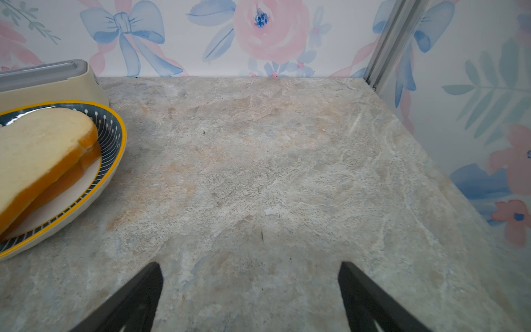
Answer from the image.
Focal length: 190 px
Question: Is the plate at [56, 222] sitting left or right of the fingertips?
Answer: left

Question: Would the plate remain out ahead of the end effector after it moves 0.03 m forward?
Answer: yes

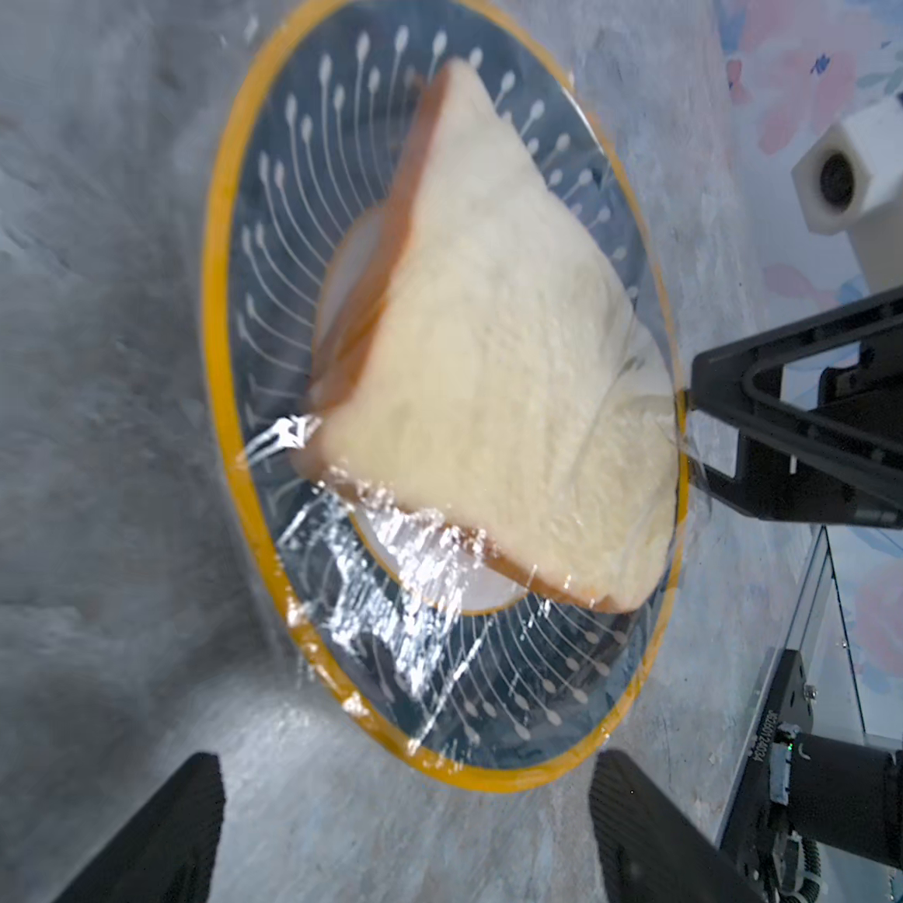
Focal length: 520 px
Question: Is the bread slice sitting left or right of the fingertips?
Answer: right

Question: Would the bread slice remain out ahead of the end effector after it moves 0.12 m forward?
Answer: no

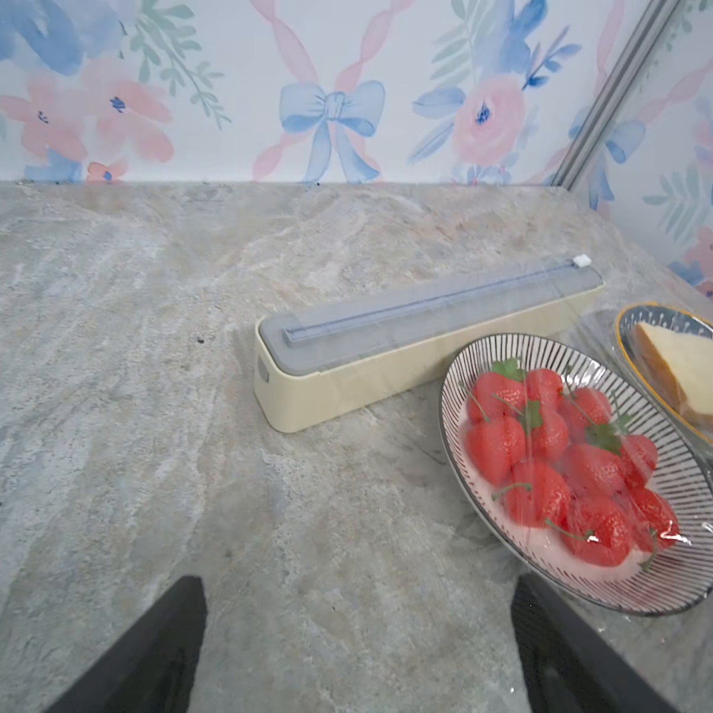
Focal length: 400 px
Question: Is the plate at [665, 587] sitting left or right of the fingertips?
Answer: right

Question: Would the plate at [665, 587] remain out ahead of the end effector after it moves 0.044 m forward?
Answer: yes

